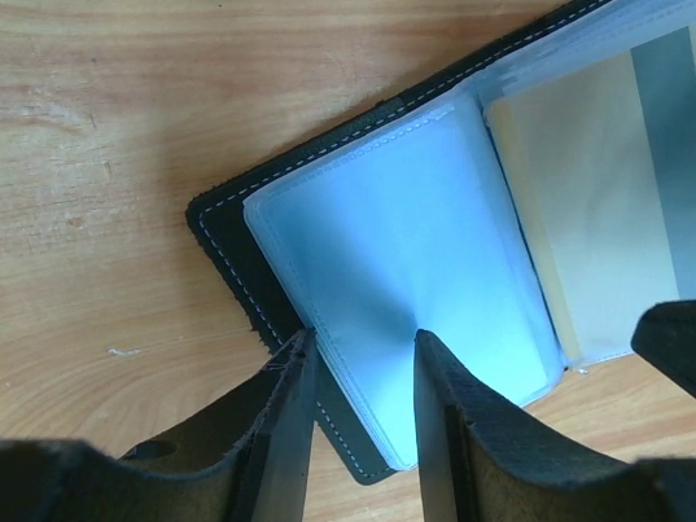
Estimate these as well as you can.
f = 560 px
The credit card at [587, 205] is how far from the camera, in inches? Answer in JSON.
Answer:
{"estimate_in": 5.7}
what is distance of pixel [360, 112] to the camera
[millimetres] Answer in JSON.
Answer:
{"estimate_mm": 138}
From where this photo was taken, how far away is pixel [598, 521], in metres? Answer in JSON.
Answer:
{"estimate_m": 0.037}
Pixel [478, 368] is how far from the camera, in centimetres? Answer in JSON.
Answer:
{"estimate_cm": 16.1}
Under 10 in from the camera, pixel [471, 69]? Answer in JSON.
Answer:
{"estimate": true}
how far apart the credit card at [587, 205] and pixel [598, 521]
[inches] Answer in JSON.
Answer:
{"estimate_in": 4.8}
